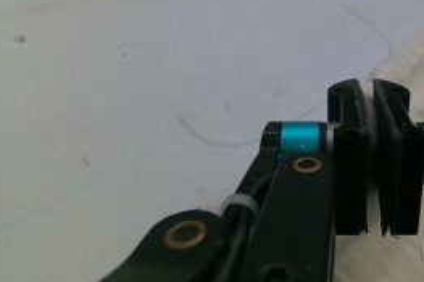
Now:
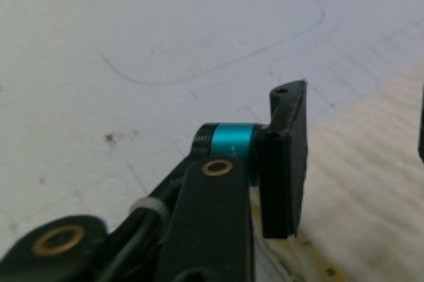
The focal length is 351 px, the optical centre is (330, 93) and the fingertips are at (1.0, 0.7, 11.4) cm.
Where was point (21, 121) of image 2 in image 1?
[110, 199]
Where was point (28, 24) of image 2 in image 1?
[104, 87]
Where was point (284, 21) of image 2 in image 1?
[351, 59]
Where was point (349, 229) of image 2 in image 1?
out of view
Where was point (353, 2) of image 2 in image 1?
[417, 29]
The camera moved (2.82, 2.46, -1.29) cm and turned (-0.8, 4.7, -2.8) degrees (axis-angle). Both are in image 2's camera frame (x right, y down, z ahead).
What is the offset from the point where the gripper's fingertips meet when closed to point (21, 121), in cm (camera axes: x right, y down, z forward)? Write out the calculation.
Same point in image 1: (110, 199)
Lens distortion: small
Corrected for the turn = (110, 199) rotated by (0.8, -4.7, 2.8) degrees = (63, 188)
Shift in y = 188 − 121 = 67 px
Pixels from centre = 188 − 93 = 95 px
Depth = (focal length × move down − pixels from centre × move ahead) / shift = (351 × 2.46 − 95 × (-1.29)) / 67 = (863.46 − (-122.55)) / 67 = 986.01 / 67 = 14.7 cm
Right of the camera ≈ -13.1 cm
Down from the camera ≈ 1.2 cm
Offset = (right, down, depth) − fingertips = (-13.1, 1.2, 14.7) − (1.0, 0.7, 11.4) = (-14.1, 0.5, 3.3) cm
Is that point where the fingertips would close? no
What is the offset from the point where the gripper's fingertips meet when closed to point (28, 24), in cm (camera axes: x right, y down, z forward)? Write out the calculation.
Same point in image 1: (104, 87)
Lens distortion: small
Corrected for the turn = (104, 87) rotated by (0.8, -4.7, 2.8) degrees = (61, 69)
Shift in y = 69 − 24 = 45 px
Pixels from centre = 69 − 93 = -24 px
Depth = (focal length × move down − pixels from centre × move ahead) / shift = (351 × 2.46 − (-24) × (-1.29)) / 45 = (863.46 − 30.96) / 45 = 832.5 / 45 = 18.5 cm
Right of the camera ≈ -16.1 cm
Down from the camera ≈ -3.7 cm
Offset = (right, down, depth) − fingertips = (-16.1, -3.7, 18.5) − (1.0, 0.7, 11.4) = (-17.1, -4.4, 7.1) cm
Is that point where the fingertips would close? no
